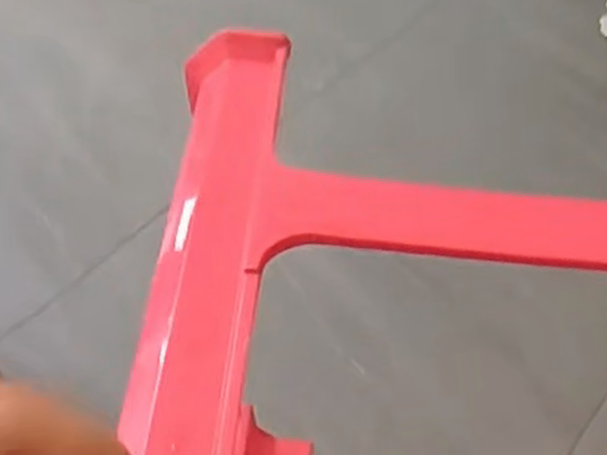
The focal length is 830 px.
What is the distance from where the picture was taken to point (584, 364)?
3.953 ft

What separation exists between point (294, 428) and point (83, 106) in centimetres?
84.3

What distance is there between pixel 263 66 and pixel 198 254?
12.4cm

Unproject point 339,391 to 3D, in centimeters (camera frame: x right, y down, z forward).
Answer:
(5.4, 23.6, 118.2)

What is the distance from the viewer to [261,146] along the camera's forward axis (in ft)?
1.28

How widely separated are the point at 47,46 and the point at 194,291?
63.11 inches

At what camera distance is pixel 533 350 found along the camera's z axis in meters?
1.24

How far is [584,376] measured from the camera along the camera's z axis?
118.6cm

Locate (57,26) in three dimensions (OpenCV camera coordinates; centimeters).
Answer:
(-48.8, -40.7, 188.1)

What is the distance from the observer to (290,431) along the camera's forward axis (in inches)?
43.76

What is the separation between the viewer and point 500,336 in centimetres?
126.4

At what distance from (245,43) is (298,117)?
124.2 cm

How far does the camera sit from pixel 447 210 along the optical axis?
1.257ft

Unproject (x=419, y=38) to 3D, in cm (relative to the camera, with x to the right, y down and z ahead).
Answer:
(24.5, -38.5, 171.8)

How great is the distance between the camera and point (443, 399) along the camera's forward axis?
1.16 meters

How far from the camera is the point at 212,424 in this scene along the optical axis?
29.3 centimetres
